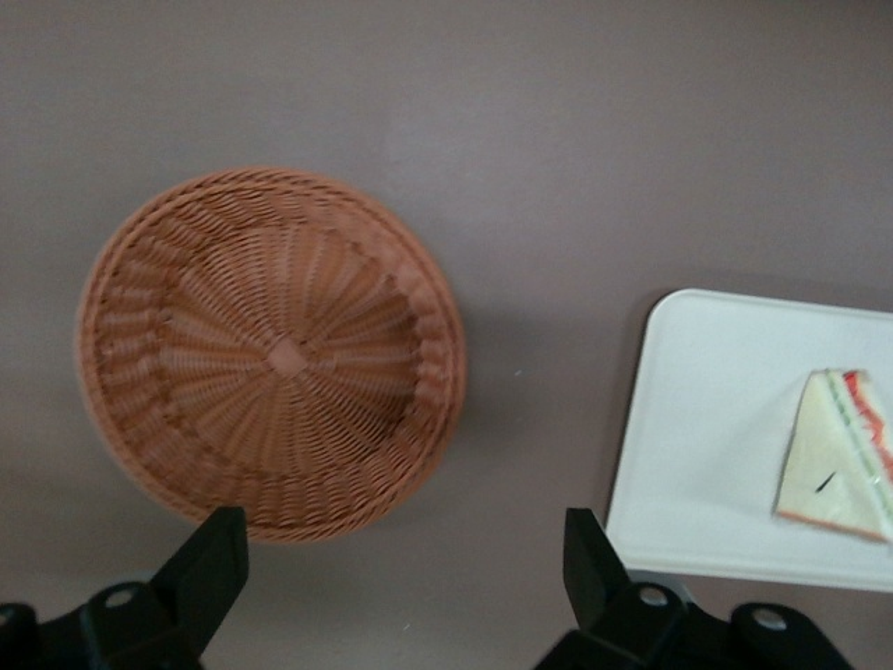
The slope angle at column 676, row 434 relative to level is 1°.
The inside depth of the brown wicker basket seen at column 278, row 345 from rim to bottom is 4.7 centimeters.
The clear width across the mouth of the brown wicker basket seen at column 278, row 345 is 27.3 centimeters.
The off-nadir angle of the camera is 11°.
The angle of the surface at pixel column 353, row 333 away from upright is 88°.
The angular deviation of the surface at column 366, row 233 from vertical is 30°.
